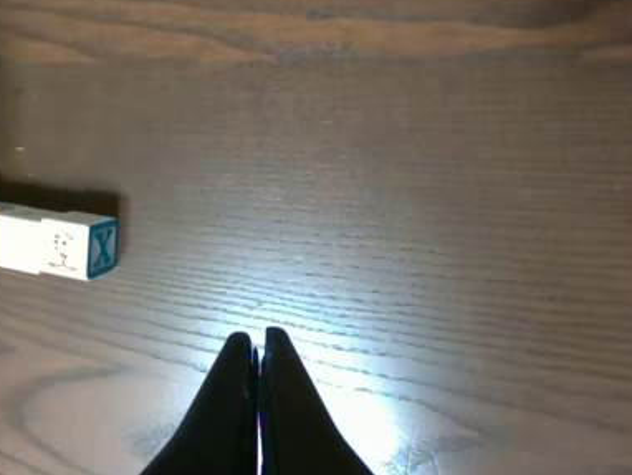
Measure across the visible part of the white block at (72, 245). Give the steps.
True size ≈ 3.7 cm
Endpoints: (47, 245), (116, 245)
Apparent size = 116 - 47 = 69 px
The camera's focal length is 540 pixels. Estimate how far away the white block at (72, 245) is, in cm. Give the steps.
Depth = focal length × true size / apparent size = 540 × 3.7 / 69 = 29.0 cm
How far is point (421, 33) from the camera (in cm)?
25.2
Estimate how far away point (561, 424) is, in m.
0.245
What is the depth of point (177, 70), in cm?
29.2
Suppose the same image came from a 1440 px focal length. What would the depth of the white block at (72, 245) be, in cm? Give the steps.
Depth = focal length × true size / apparent size = 1440 × 3.7 / 69 = 77.2 cm
